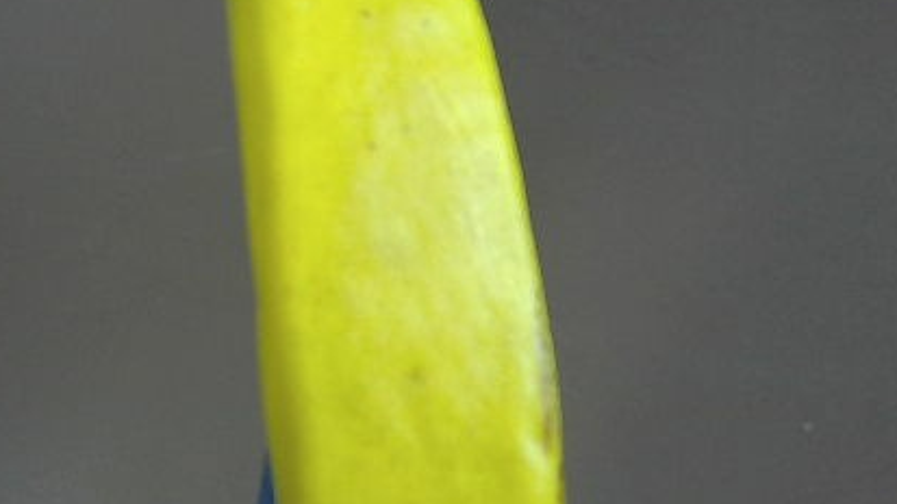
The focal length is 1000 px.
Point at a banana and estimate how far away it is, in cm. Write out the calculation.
Pixel: (405, 342)
Edges: (254, 268), (533, 240)
Apparent size = √((533 − 254)² + (268 − 240)²) = 280 px
Actual size ≈ 3.2 cm
Depth = focal length × actual size ÷ apparent size = 1000 × 3.2 ÷ 280 = 11.4 cm
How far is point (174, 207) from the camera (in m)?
0.448
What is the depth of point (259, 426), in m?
0.423
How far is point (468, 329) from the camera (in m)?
0.113
